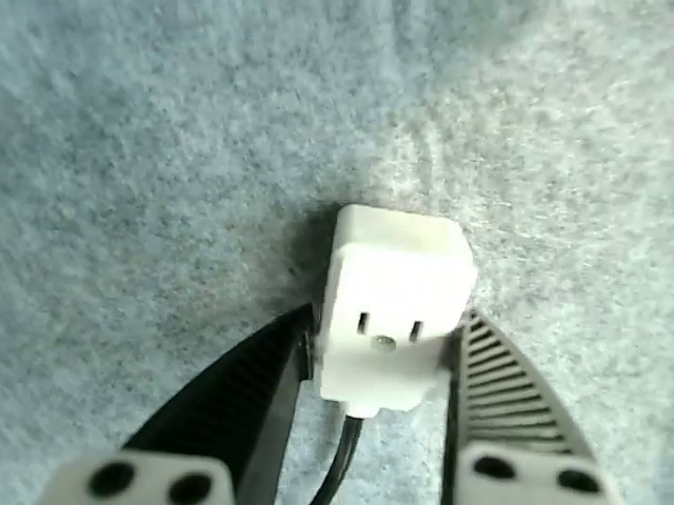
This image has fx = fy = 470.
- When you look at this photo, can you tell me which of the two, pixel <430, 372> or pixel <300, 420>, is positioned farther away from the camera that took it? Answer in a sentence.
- Comparing pixel <300, 420> and pixel <430, 372>, the more distant object is pixel <300, 420>.
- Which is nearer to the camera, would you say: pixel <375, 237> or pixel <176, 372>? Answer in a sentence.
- Out of pixel <375, 237> and pixel <176, 372>, closest to the camera is pixel <375, 237>.
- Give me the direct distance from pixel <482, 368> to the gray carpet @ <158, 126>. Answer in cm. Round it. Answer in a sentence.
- A straight line from pixel <482, 368> to the gray carpet @ <158, 126> would be 9cm long.
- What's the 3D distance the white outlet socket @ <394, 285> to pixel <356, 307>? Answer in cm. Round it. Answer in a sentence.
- The real-world distance between the white outlet socket @ <394, 285> and pixel <356, 307> is approximately 1cm.
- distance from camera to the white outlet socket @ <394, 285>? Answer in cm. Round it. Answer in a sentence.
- Looking through the camera, the white outlet socket @ <394, 285> is about 10cm away.
